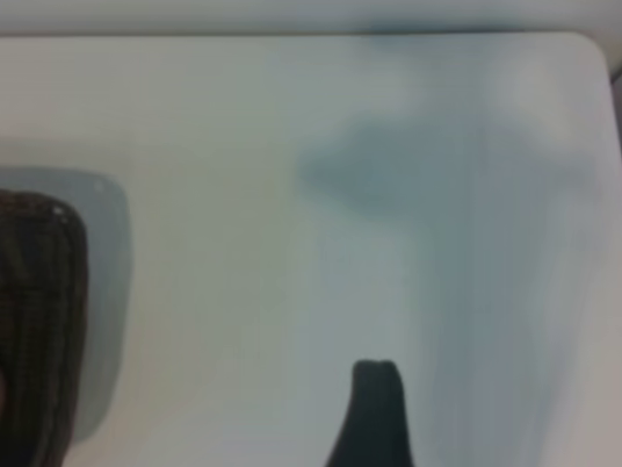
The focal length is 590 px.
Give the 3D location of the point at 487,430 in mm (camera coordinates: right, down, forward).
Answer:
(126, 141, 435)

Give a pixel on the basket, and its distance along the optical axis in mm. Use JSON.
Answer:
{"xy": [7, 337], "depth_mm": 456}

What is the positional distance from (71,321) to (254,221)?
15.2 centimetres

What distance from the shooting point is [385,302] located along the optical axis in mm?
455

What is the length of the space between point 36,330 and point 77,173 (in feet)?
0.416

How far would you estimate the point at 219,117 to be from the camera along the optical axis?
0.489m

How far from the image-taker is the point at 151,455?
17.10 inches

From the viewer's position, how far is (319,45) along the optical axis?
1.677 ft

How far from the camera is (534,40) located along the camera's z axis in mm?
516

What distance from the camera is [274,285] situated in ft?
1.509

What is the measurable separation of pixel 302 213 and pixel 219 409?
0.527 feet

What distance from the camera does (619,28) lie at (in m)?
0.534

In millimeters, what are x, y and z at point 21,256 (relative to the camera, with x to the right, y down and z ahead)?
(-211, 16, 434)

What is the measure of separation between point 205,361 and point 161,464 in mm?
76

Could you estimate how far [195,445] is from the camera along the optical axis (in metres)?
0.438
